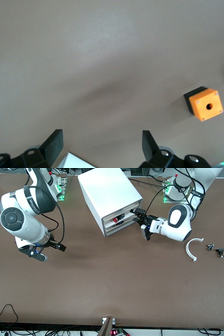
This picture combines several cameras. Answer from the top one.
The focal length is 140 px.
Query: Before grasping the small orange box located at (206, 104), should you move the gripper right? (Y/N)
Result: Y.
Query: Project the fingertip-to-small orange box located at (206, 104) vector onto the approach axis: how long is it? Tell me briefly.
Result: Still 23.9 cm.
